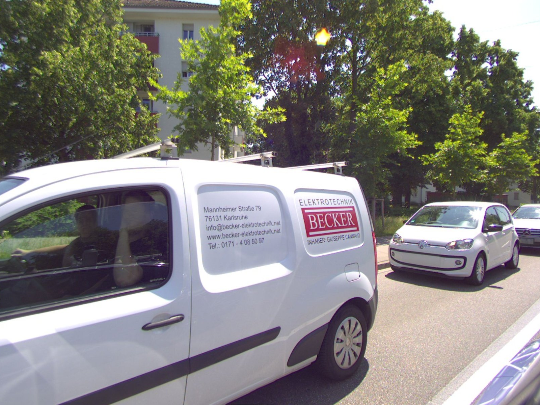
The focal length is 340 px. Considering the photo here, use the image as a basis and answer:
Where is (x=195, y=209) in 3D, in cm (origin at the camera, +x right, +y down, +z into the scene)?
(-44, 4, 196)

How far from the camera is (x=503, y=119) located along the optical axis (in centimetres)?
3194

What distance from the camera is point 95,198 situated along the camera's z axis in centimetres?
169

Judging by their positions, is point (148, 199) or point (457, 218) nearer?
point (148, 199)

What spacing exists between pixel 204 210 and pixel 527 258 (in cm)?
1016

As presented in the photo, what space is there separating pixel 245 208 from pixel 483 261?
5.66 metres

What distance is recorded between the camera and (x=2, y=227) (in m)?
1.34

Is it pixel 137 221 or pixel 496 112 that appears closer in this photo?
pixel 137 221

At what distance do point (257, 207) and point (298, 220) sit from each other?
42 centimetres

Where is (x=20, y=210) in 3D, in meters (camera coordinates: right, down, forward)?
(-1.10, 0.03, 1.41)

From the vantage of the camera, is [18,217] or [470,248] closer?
[18,217]

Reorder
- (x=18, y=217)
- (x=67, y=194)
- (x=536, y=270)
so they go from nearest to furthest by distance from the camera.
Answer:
(x=18, y=217)
(x=67, y=194)
(x=536, y=270)

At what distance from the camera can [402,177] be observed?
1040 inches

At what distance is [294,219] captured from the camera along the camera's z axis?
2.56m

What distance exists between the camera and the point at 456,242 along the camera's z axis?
21.1 feet

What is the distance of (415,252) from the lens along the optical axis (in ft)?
21.6

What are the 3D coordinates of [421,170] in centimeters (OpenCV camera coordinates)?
(1098, -222, 2526)

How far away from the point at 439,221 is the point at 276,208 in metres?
7.03

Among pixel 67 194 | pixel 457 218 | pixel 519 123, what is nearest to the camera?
pixel 67 194

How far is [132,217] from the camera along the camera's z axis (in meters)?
1.93

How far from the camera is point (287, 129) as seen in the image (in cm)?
1626

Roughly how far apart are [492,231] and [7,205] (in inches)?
301

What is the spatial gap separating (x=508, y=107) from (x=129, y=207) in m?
39.9
